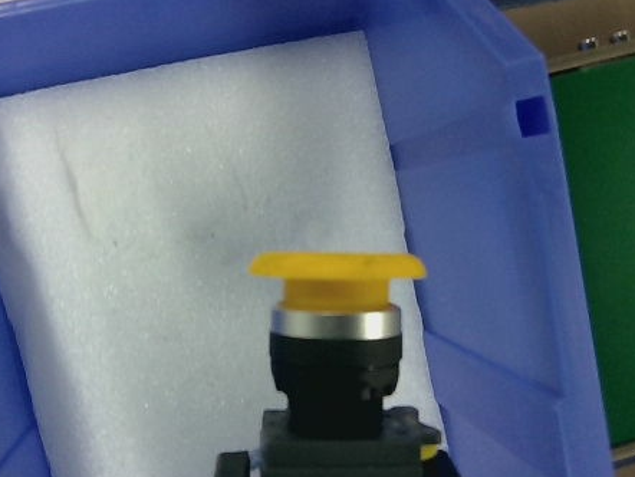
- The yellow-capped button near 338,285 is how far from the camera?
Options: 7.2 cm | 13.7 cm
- 13.7 cm
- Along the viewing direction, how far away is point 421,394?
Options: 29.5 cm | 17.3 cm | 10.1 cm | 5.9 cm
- 29.5 cm
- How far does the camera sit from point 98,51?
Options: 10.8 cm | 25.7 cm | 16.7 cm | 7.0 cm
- 25.7 cm
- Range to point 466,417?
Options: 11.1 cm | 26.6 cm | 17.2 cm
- 26.6 cm
